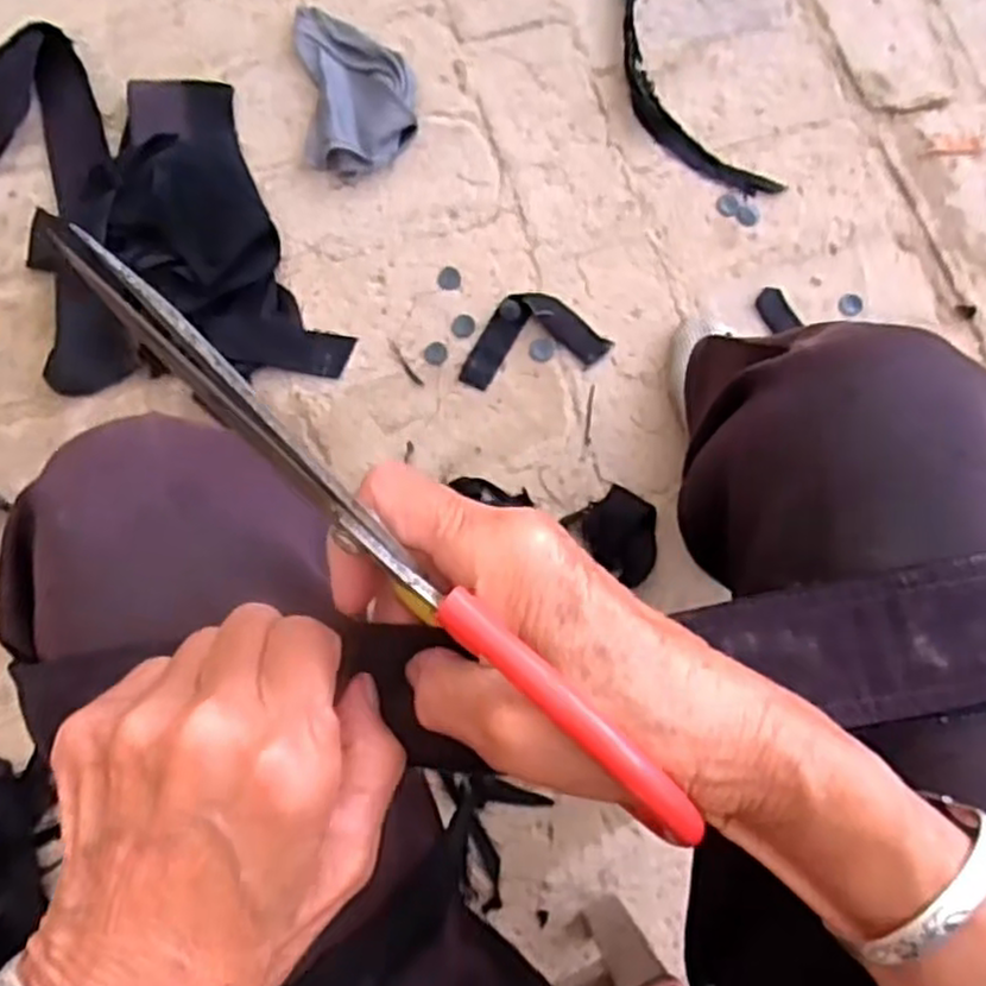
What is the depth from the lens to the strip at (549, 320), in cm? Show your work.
Opposite edges: (458, 378), (612, 344)
True span across the view: about 14.4 cm
Span in the image = sqrt((612 - 458)^2 + (378 - 344)^2) = 158 px
Focal length: about 860 px
Distance = focal length * true span / span in the image = 860 * 14.4 / 158 = 78.4 cm
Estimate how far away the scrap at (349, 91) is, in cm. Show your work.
Opposite edges: (328, 13), (345, 177)
True span across the view: about 16.1 cm
Span in the image = sqrt((345 - 328)^2 + (177 - 13)^2) = 165 px
Distance = focal length * true span / span in the image = 860 * 16.1 / 165 = 83.9 cm
